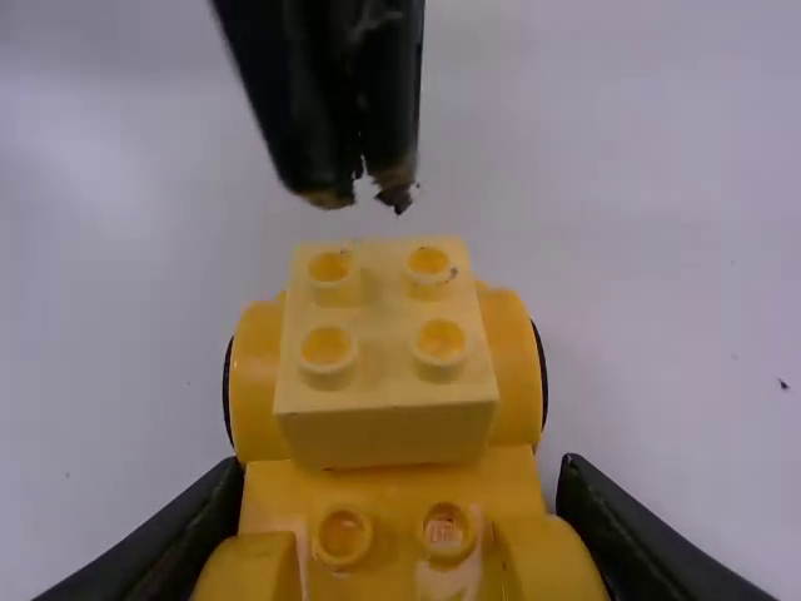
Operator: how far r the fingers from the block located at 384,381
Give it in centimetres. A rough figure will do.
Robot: 3 centimetres
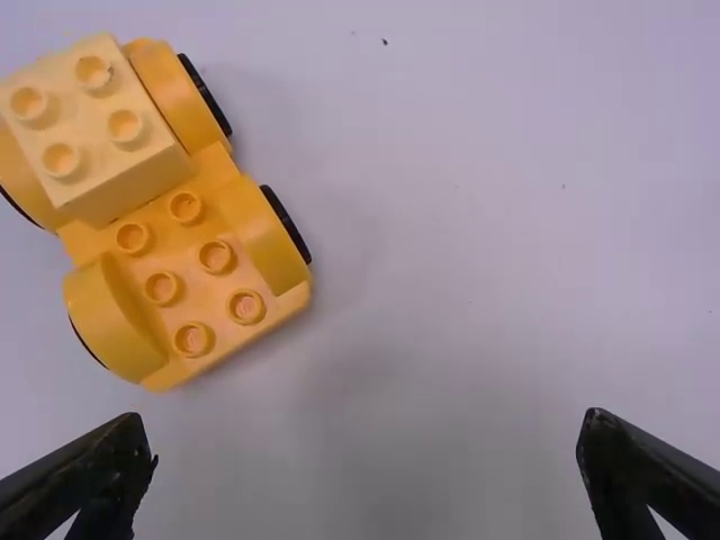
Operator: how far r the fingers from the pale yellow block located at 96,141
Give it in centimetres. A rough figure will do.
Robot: 9 centimetres
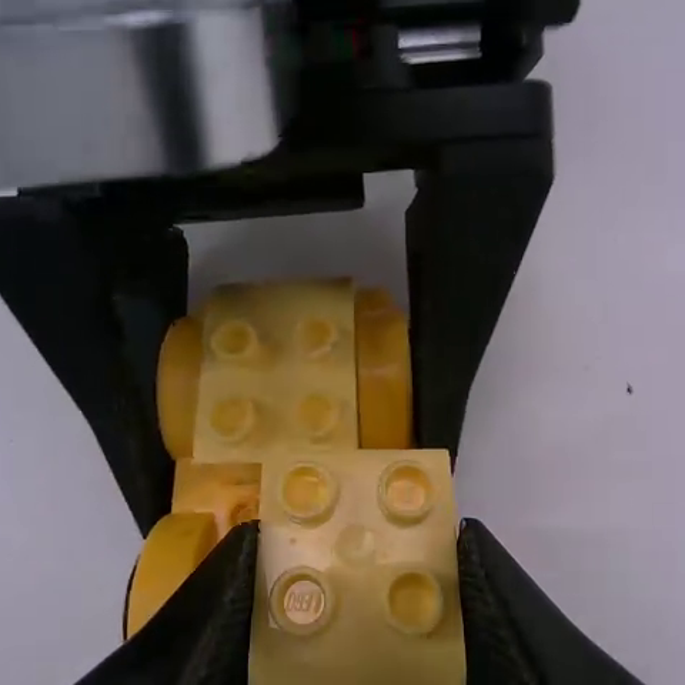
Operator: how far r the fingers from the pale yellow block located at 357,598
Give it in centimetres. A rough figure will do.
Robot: 1 centimetre
